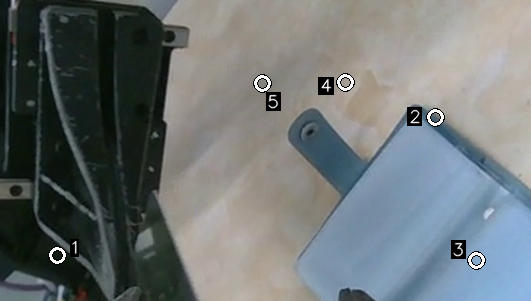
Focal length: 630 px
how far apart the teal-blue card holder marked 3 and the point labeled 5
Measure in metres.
0.250
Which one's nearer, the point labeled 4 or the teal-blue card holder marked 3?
teal-blue card holder marked 3
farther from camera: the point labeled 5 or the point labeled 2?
point labeled 5
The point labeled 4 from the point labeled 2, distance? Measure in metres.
0.083
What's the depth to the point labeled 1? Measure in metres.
0.497
